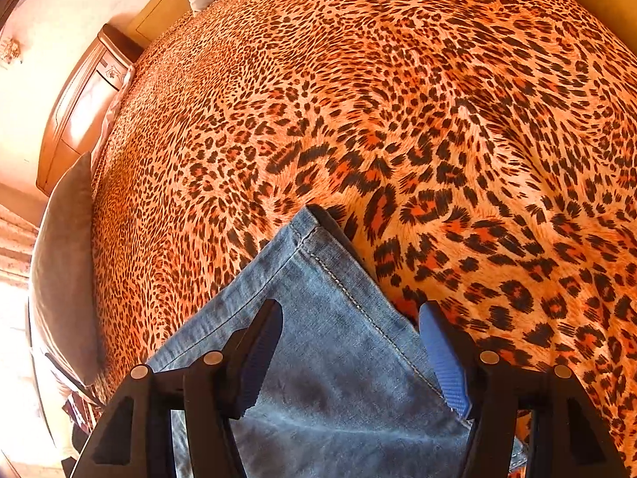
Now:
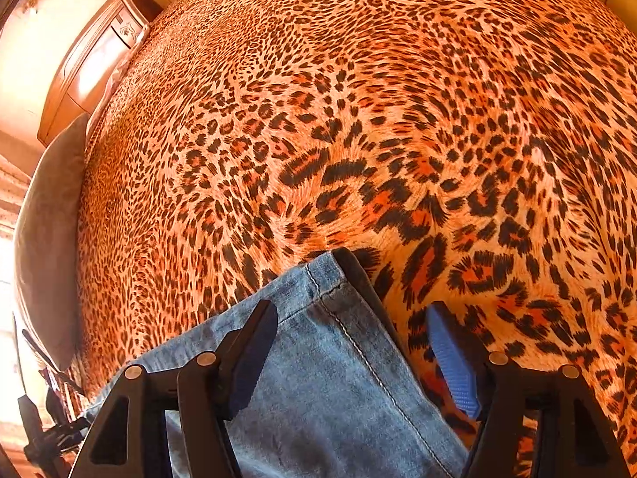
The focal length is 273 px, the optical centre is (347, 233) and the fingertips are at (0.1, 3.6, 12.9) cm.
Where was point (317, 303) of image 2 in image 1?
[300, 248]
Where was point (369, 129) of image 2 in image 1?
[329, 120]
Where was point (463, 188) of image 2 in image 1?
[403, 147]
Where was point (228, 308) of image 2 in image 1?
[234, 278]
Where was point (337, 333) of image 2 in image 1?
[319, 270]
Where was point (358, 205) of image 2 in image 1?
[326, 176]
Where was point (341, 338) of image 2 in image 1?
[322, 273]
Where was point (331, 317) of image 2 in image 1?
[312, 257]
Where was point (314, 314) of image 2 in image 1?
[300, 258]
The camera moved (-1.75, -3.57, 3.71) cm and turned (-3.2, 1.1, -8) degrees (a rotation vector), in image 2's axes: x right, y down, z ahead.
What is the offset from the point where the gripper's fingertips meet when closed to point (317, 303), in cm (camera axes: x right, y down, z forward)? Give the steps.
Same point in image 1: (300, 248)
Lens distortion: small
With the camera's turn undone = (300, 248) rotated by (3.2, -1.1, 8) degrees = (294, 226)
Shift in y = 226 - 303 = -77 px
Pixels from centre = 226 - 233 = -7 px
Depth = (focal length * move down - pixels from centre * move ahead) / shift = (273 * (-3.57) - (-7) * 3.71) / (-77) = (-974.61 - (-25.97)) / (-77) = -948.64 / (-77) = 12.3 cm
Right of the camera: about -1.4 cm
Down from the camera: about 3.3 cm
From the fingertips = (right, down, depth) - fingertips = (-1.4, 3.3, 12.3) - (0.1, 3.6, 12.9) = (-1.5, -0.3, -0.6) cm
Between the fingers? yes
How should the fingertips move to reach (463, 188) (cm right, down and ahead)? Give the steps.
Same point in image 1: (403, 147)
Lens distortion: too large to triangulate
Depth: about 12.5 cm
Right of the camera: about 5.7 cm
Down from the camera: about -2.2 cm
From the fingertips = (right, down, depth) - fingertips = (5.7, -2.2, 12.5) - (0.1, 3.6, 12.9) = (5.6, -5.8, -0.4) cm
Between the fingers? no
